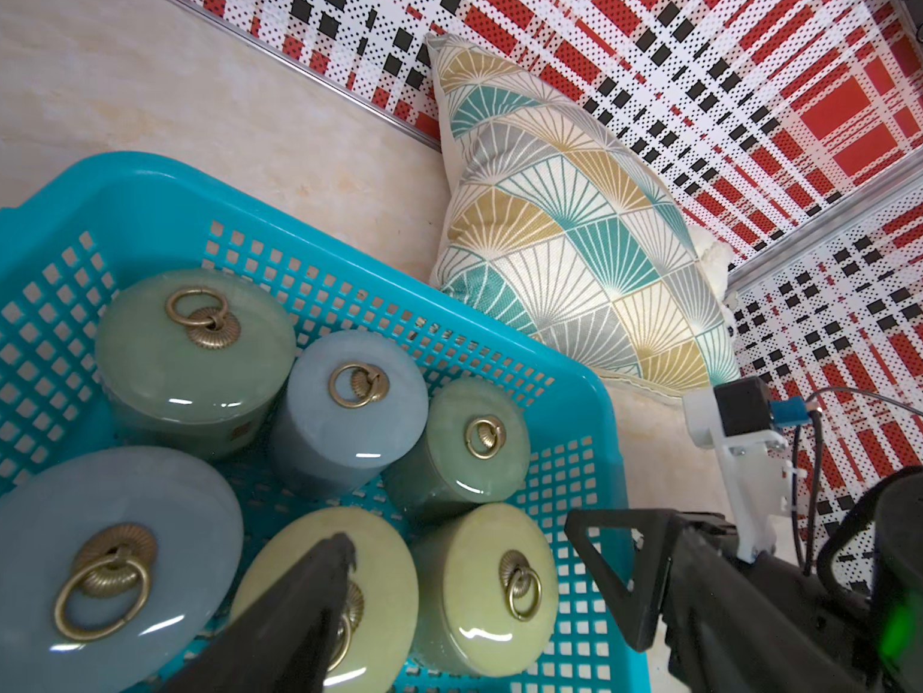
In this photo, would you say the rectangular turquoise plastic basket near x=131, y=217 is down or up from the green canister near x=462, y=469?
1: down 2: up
2
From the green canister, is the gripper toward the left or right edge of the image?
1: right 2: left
1
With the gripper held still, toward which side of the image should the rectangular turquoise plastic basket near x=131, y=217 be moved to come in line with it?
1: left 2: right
2
